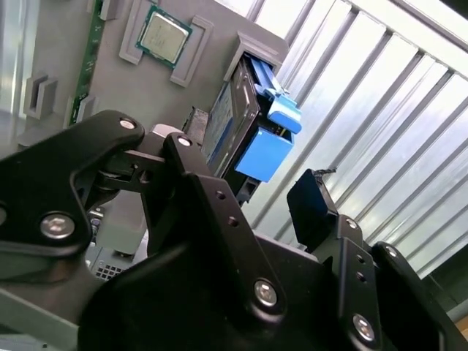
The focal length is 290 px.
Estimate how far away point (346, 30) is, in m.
0.262
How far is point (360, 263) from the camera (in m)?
0.089
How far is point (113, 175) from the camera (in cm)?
9.7
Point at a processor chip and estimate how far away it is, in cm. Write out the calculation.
Pixel: (164, 36)
Endpoints: (144, 25), (183, 47)
Size in pixels = √((183 - 144)² + (47 - 25)²) = 45 px
Real size ≈ 3.6 cm
Distance = focal length · real size / size in pixels = 290 · 3.6 / 45 = 23.2 cm
